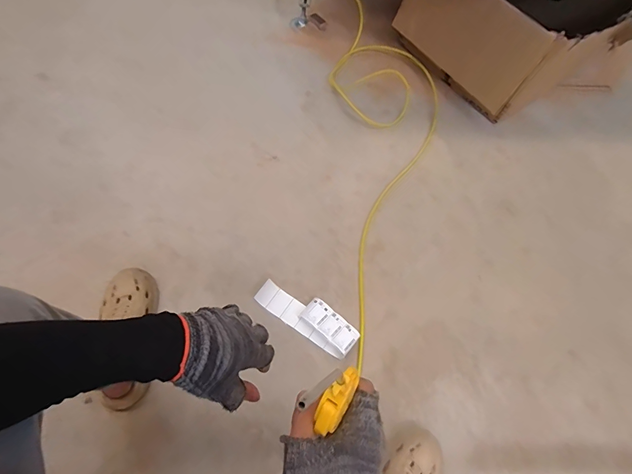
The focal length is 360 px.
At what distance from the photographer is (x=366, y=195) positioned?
1014mm

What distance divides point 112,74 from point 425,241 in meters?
1.151

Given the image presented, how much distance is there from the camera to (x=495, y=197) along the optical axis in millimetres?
1002

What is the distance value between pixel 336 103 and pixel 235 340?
936mm

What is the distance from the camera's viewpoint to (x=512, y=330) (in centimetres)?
86.6

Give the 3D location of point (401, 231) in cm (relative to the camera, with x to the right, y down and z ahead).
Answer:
(22.6, -1.5, 95.3)

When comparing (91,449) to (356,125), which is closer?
(91,449)

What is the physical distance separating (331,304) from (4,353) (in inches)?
24.81

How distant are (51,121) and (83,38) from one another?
1.208ft

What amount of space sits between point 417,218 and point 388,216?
78mm

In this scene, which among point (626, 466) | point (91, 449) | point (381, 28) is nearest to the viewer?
point (91, 449)

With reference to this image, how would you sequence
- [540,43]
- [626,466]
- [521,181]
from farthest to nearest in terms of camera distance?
[521,181] > [540,43] > [626,466]

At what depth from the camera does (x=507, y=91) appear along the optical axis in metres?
1.019

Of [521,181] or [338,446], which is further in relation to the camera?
[521,181]

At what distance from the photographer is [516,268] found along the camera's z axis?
92.7 cm

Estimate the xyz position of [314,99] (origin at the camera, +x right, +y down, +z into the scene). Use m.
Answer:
(-0.004, -0.437, 1.144)

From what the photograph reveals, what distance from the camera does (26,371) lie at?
0.318 metres

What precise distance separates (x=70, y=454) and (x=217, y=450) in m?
0.268

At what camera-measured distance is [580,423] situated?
0.780m

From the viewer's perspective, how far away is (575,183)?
106.1cm

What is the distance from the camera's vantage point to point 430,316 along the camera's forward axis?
2.787ft

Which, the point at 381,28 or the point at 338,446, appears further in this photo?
the point at 381,28

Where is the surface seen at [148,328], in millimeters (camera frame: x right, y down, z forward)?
(-167, 91, 359)
